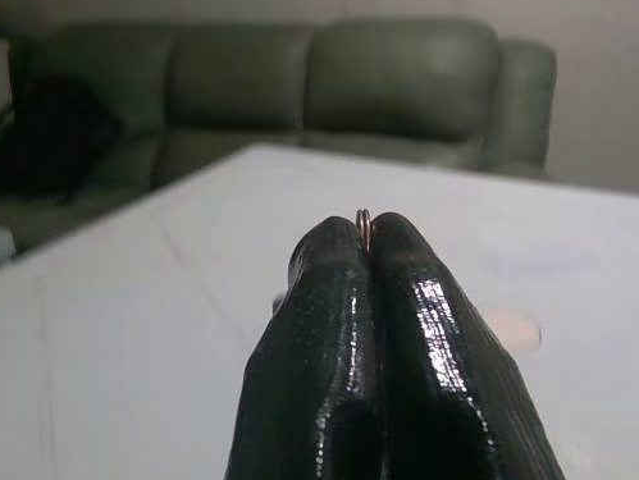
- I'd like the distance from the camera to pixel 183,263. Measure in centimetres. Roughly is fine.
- About 44 cm from the camera.
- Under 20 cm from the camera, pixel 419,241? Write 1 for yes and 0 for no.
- 1
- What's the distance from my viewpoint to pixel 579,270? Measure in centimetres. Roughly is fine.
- It's about 45 cm away.
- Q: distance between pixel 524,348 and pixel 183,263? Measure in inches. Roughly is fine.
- Close to 11 in.
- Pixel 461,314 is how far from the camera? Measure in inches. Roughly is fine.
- Roughly 3 in.
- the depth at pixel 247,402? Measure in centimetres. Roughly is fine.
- The camera is 6 cm from pixel 247,402.
